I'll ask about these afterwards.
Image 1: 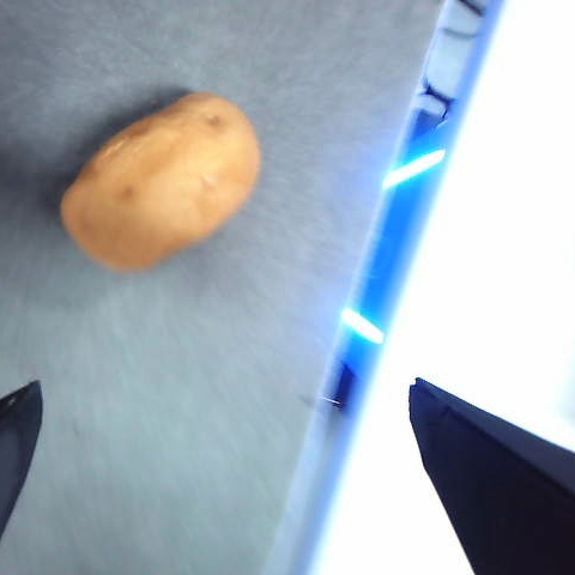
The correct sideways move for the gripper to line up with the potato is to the left.
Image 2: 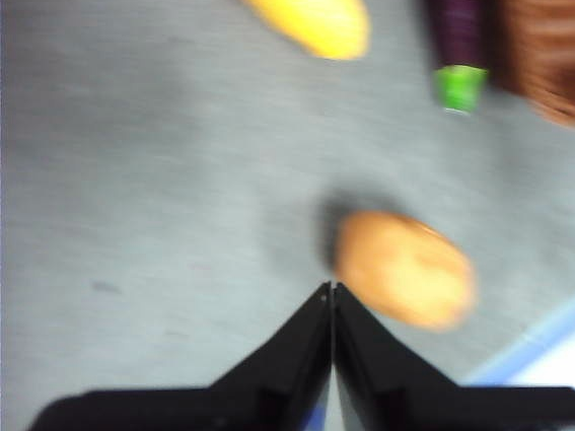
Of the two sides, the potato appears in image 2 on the right.
